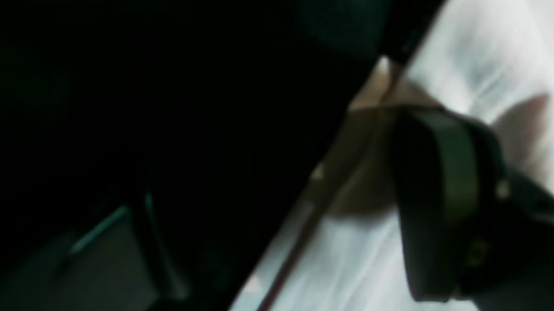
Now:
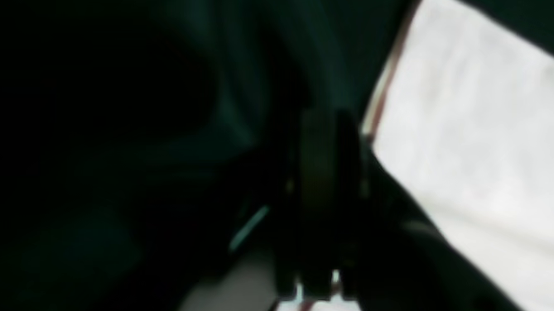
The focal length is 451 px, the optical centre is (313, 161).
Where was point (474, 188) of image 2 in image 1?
hidden
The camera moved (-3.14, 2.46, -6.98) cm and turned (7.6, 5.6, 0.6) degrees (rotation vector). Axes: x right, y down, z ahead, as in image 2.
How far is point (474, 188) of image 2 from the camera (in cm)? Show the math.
In image 1: hidden, so can't triangulate
Estimated depth ≈ 20.0 cm
